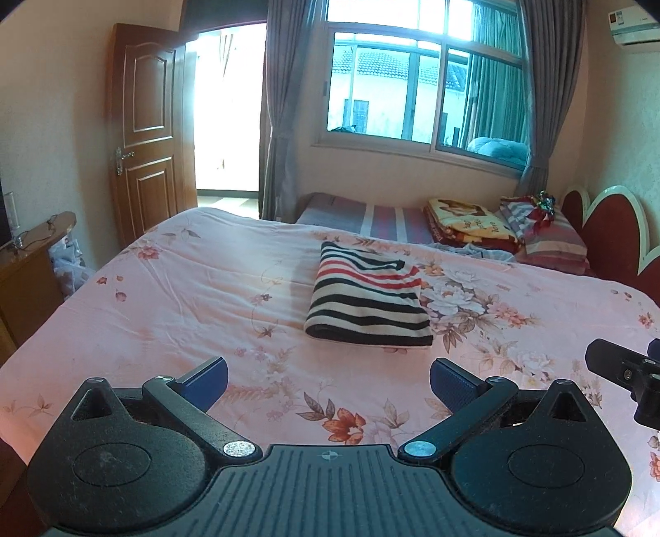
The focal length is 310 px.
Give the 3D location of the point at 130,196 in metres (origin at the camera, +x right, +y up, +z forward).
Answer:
(-1.418, 0.639, 1.778)

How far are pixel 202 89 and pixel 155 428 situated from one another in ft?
13.14

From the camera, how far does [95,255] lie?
1671 millimetres

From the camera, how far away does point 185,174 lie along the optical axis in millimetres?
2336

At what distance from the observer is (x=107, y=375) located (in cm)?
36.3

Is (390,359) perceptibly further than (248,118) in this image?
No

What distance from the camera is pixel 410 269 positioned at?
67.4 cm

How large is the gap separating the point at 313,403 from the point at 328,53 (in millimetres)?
2229

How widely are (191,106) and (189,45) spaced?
1.895 feet

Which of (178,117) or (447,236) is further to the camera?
(178,117)

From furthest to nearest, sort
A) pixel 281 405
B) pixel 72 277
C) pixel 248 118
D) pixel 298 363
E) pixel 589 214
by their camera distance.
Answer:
1. pixel 248 118
2. pixel 589 214
3. pixel 72 277
4. pixel 298 363
5. pixel 281 405

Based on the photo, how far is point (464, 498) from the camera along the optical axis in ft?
0.14

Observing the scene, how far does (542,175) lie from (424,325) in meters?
2.09

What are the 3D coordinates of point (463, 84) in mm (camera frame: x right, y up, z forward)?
(1508, 2319, 2738)

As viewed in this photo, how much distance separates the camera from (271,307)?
570 mm

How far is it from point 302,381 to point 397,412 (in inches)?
5.59

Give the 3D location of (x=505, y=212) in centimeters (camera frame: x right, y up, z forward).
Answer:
(116.1, 49.8, 179.3)

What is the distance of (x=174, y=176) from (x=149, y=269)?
6.681 ft

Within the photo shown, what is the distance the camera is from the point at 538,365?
0.47 metres

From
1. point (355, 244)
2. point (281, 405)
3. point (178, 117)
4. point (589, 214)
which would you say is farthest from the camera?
point (178, 117)

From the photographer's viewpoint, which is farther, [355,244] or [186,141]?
[186,141]

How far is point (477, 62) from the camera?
2535 mm

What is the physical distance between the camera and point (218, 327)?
1.659ft
